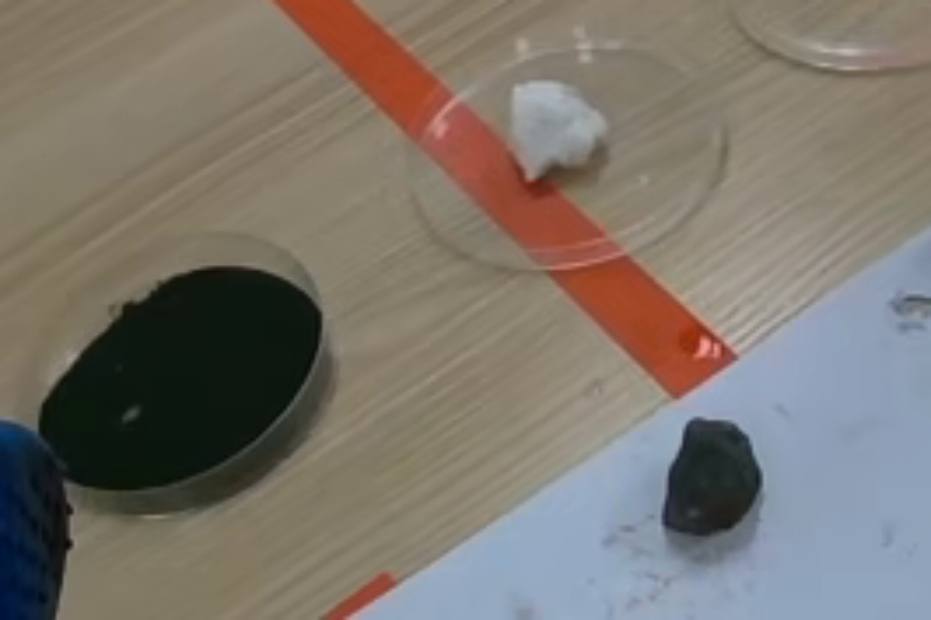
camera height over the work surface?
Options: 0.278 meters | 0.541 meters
0.278 meters
